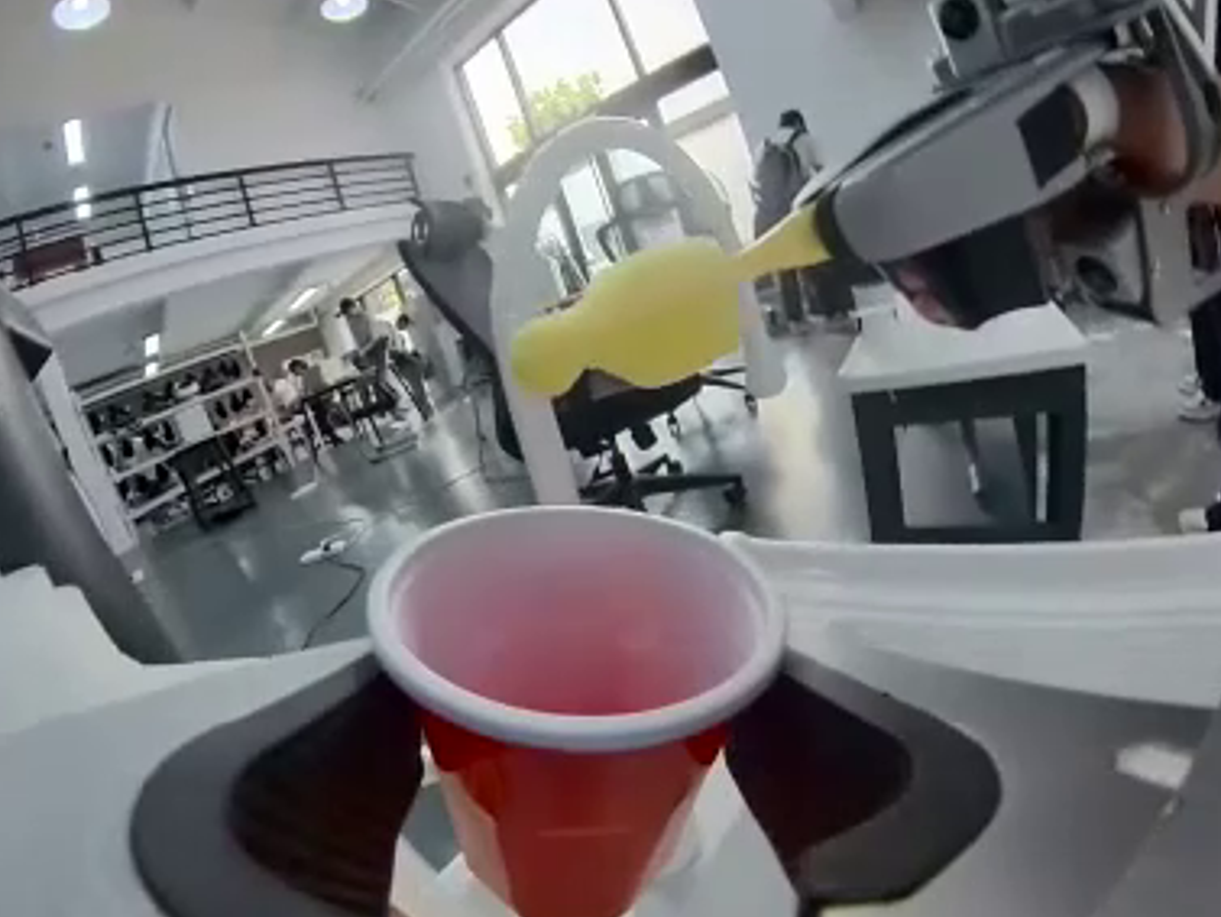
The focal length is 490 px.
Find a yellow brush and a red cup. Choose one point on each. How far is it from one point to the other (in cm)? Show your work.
Yellow brush: at (655, 322), depth ~ 10.6 cm
Red cup: at (574, 656), depth ~ 11.0 cm
Gap in the image plane ~ 8.1 cm
Depth gap = 11.0 - 10.6 = 0.4 cm
Distance = sqrt(gap in the image plane**2 + depth gap**2) = sqrt(8.1**2 + 0.4**2) = 8.1 cm
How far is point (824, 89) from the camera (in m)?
3.244
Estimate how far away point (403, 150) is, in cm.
585.9
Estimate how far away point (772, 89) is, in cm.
346.0
